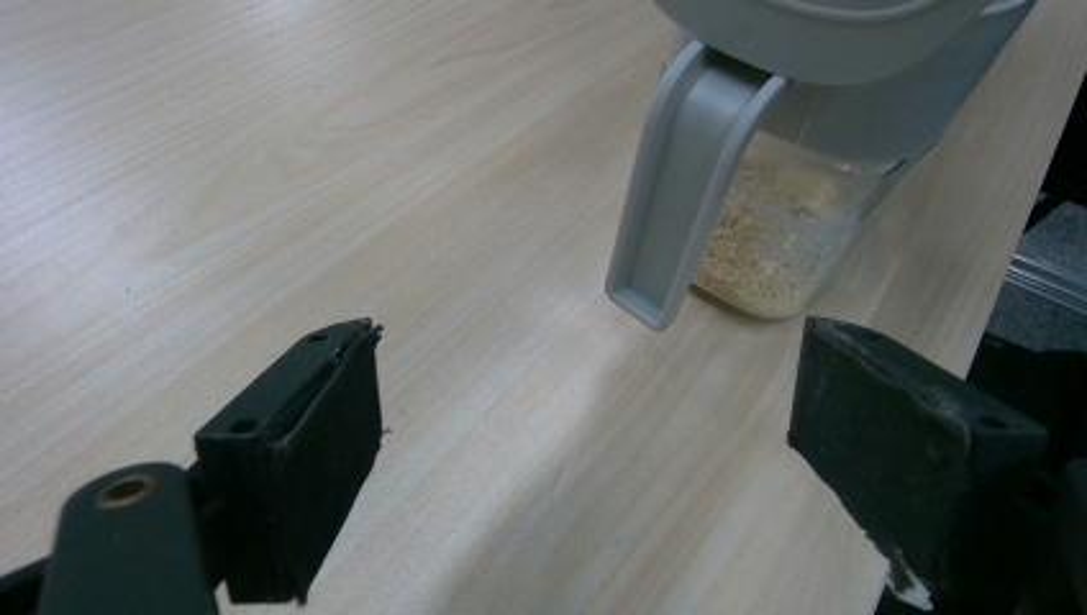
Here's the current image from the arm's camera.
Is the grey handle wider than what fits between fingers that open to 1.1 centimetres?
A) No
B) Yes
B
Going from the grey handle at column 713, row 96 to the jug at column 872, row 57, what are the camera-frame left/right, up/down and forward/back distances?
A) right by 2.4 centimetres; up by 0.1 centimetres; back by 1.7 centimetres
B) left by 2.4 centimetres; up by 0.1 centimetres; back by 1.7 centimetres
A
